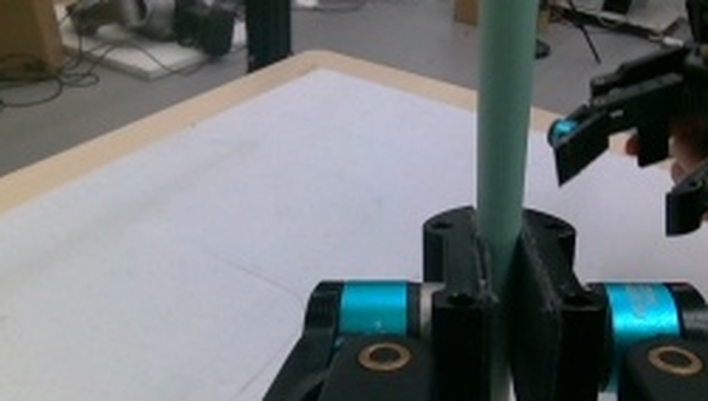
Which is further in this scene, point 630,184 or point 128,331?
point 630,184

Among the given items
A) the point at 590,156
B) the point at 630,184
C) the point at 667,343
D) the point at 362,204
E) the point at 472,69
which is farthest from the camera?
the point at 472,69

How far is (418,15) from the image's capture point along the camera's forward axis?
3.252 metres

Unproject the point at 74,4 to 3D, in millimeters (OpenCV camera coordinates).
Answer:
(-1051, -746, 2532)

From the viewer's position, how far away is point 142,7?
2.449 m

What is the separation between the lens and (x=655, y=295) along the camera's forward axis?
0.255 ft

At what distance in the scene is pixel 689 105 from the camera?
0.298 m

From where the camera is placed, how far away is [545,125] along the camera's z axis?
0.618 meters

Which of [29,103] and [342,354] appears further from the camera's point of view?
[29,103]

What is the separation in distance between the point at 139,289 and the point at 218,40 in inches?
87.35

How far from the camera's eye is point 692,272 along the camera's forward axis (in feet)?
1.338

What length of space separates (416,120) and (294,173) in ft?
0.520

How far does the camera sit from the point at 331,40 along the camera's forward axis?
2.791 meters

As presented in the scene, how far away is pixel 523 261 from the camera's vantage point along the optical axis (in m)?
0.092

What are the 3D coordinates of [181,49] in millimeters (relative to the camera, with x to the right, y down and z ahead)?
(-638, -569, 2454)

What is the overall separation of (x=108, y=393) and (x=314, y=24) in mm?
2828

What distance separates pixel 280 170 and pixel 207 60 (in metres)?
2.066

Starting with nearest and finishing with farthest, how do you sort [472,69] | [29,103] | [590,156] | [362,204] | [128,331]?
[590,156] → [128,331] → [362,204] → [29,103] → [472,69]

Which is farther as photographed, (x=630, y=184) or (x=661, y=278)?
(x=630, y=184)

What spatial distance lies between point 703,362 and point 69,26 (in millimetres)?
2760

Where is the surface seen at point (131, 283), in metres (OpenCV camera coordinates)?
(-0.129, 0.050, 0.379)

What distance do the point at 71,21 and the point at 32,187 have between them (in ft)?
7.503

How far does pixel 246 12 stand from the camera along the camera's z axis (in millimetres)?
1483
